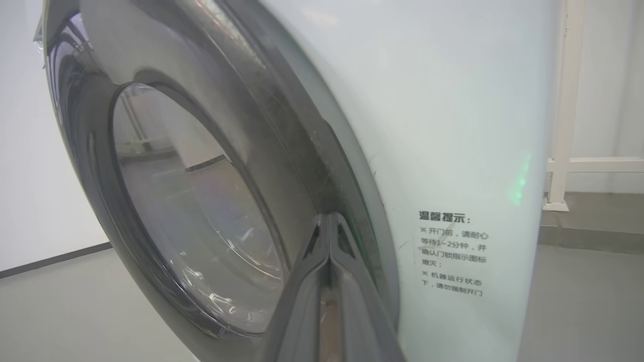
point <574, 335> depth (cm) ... 53.1
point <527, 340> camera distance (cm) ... 54.7
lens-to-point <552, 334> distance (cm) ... 54.6
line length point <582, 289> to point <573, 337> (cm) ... 18.8
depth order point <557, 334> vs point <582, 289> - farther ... point <582, 289>
